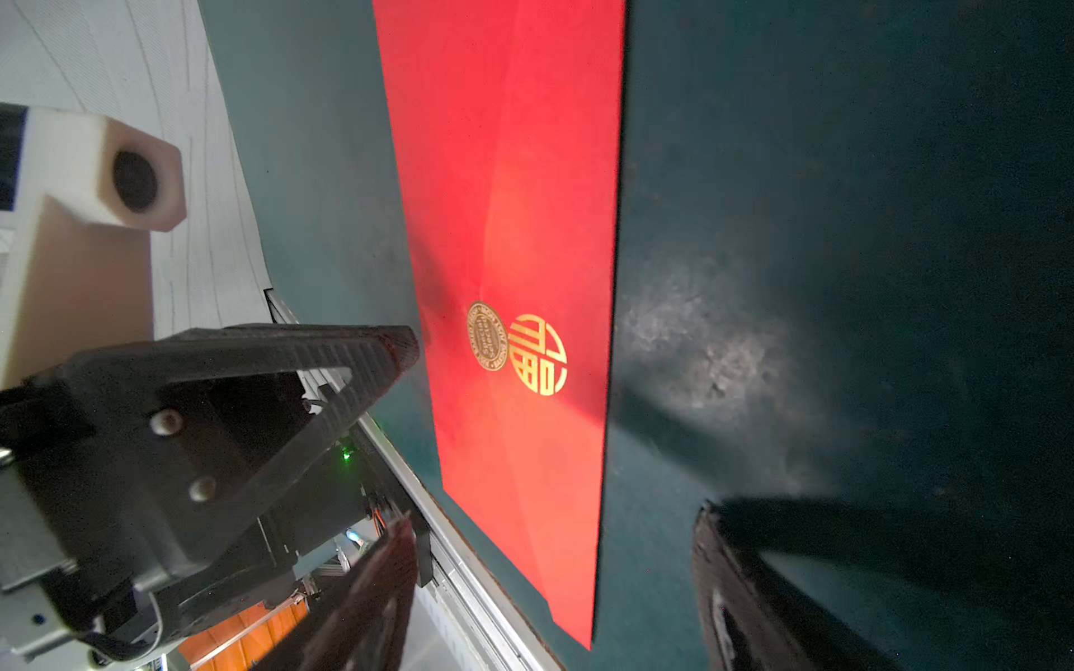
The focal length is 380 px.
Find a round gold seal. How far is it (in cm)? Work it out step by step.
Location: (483, 320)
Endpoints: (479, 301), (496, 370)
Span in pixels = √((496 - 479)² + (370 - 301)²) = 71 px
Actual span ≈ 2.5 cm
Distance from the camera = focal length × actual span / span in pixels = 380 × 2.5 / 71 = 13.4 cm
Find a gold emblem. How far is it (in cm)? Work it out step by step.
Location: (538, 362)
Endpoints: (524, 314), (551, 394)
Span in pixels = √((551 - 524)² + (394 - 314)²) = 84 px
Actual span ≈ 2.6 cm
Distance from the camera = focal length × actual span / span in pixels = 380 × 2.6 / 84 = 11.8 cm
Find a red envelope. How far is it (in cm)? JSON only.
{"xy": [501, 73], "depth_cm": 9.9}
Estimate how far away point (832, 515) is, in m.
0.07
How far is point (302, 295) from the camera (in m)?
0.34
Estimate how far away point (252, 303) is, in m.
0.47
